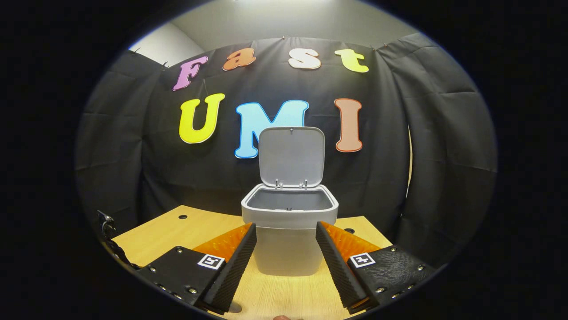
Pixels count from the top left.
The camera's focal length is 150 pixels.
Q: What is the distance between the camera and the spot at pixel (196, 134)? In cm, please. Round it. Answer in a sentence.
A: The spot at pixel (196, 134) sits about 59 centimeters away.
Q: Tell me how far into the scene the spot at pixel (267, 98) sits, measured from the camera. In cm, please. Round it. Tell me briefly.
A: 58 centimeters.
Q: distance from camera to the spot at pixel (225, 99)? In cm, please. Round it. Answer in a sentence.
A: I'd say 58 centimeters.
Q: For this image, determine the depth of the spot at pixel (242, 130). In cm, please. Round it. Tell me briefly.
A: About 60 centimeters from the camera.
Q: the depth at the spot at pixel (364, 172)? In cm, please. Round it. Answer in a sentence.
A: I'd say 64 centimeters.
Q: how far the spot at pixel (242, 130) from the spot at pixel (313, 242)
In cm, please. Round it. Tell me briefly.
A: Close to 56 centimeters.
Q: Please report the distance between the lens and the spot at pixel (208, 220). In cm, please. Round it. Answer in a sentence.
A: Its depth is about 57 centimeters.
